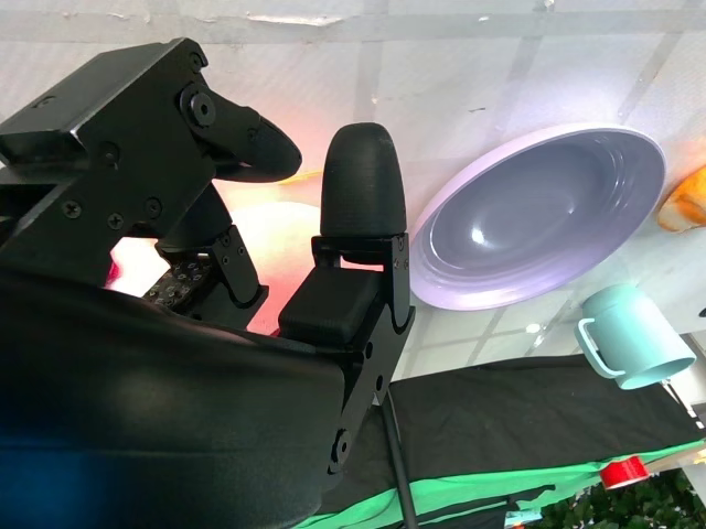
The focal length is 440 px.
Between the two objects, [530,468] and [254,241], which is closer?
[254,241]

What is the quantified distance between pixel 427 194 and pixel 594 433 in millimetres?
889

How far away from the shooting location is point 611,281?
0.462 meters

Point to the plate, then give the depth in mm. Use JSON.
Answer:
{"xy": [542, 222], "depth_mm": 347}

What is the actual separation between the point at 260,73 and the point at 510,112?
0.151 m

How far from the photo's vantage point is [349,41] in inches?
8.13

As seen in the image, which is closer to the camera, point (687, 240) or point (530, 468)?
point (687, 240)

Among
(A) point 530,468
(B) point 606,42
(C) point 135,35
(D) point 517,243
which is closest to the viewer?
(C) point 135,35

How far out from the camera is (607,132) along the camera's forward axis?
0.812 feet

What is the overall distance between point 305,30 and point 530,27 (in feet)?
0.387

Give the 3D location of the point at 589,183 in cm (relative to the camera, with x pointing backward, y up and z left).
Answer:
(-31.3, 6.1, -16.9)

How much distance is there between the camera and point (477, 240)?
35.0 cm

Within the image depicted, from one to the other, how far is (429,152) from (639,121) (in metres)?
0.152

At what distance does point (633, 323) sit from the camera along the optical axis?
43.8cm

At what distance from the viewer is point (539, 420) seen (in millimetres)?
918

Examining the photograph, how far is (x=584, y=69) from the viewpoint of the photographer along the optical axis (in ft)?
0.829

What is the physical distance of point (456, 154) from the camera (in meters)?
0.282

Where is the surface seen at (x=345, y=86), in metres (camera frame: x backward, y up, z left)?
(-0.225, 0.094, 0.005)

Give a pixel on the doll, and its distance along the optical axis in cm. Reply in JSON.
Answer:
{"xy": [269, 226], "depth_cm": 28.7}
